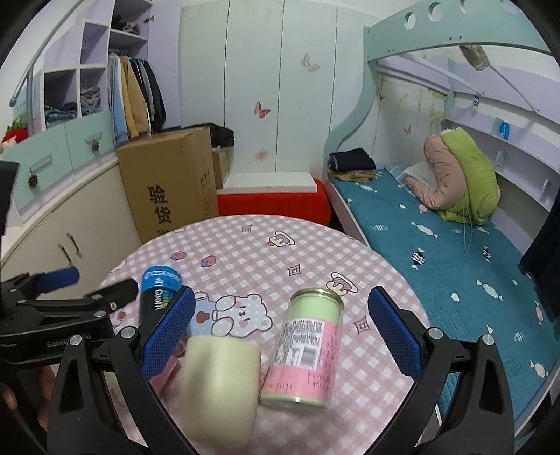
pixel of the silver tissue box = not in the image
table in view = yep
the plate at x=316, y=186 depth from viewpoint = not in this picture
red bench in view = yep
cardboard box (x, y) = x=172, y=182
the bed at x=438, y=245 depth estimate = 84.4 centimetres
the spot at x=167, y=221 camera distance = 105.2 centimetres
